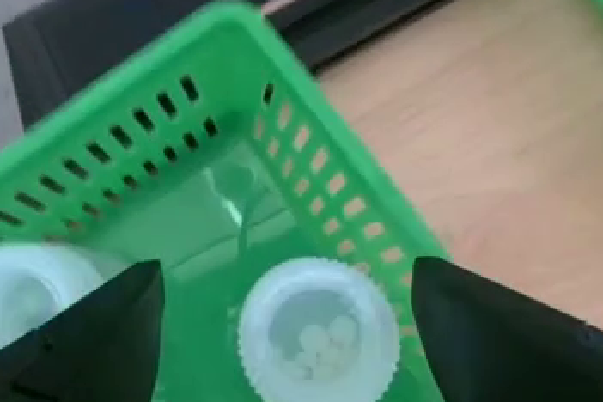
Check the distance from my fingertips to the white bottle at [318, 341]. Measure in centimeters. 1.3
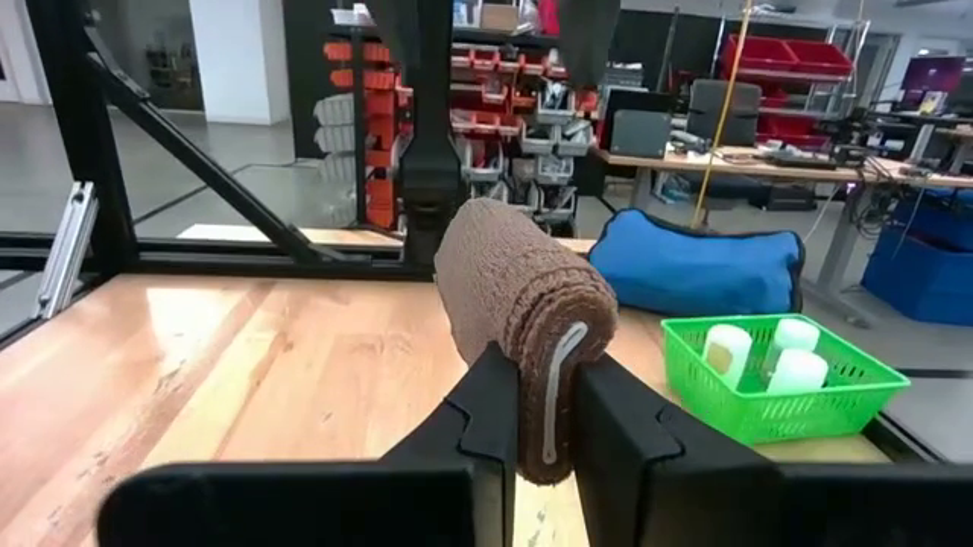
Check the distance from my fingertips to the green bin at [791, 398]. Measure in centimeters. 32.3
